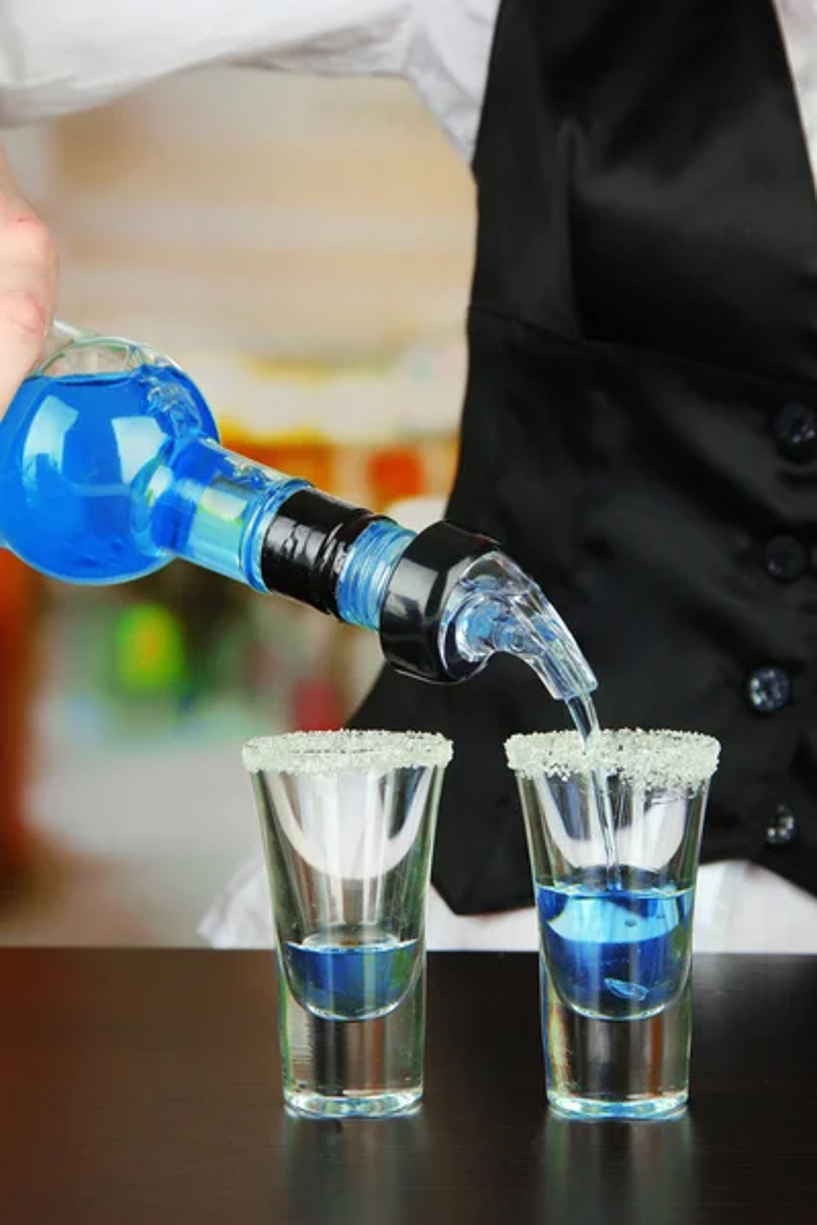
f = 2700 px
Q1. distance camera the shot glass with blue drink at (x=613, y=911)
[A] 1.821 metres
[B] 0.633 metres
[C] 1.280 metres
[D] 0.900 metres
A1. B

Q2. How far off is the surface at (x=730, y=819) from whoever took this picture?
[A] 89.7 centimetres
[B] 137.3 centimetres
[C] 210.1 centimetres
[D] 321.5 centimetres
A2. A

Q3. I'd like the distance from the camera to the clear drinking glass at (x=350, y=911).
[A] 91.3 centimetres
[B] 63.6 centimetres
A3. B

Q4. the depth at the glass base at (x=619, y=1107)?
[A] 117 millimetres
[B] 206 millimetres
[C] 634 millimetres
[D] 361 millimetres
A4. C

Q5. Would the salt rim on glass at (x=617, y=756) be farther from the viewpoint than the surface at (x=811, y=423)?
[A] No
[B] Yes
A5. A

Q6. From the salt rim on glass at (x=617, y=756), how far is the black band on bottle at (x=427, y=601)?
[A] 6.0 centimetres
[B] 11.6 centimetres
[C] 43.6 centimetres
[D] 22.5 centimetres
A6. A

